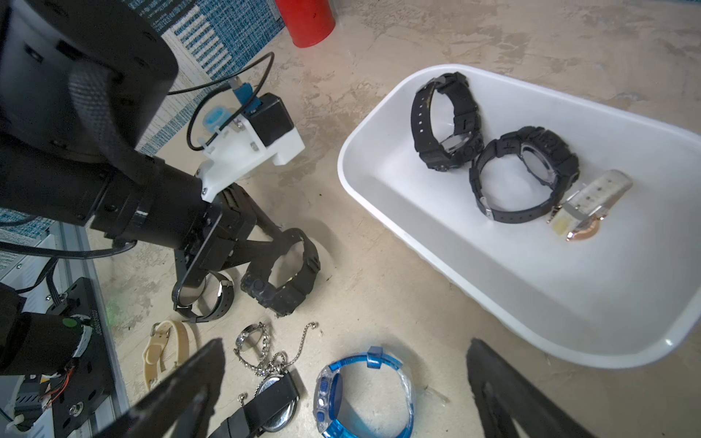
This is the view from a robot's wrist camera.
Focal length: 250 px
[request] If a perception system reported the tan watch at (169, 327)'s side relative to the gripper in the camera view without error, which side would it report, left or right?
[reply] left
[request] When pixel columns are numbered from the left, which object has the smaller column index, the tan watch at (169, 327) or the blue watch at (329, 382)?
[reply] the tan watch
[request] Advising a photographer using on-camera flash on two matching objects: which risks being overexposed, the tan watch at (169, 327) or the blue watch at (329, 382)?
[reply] the blue watch
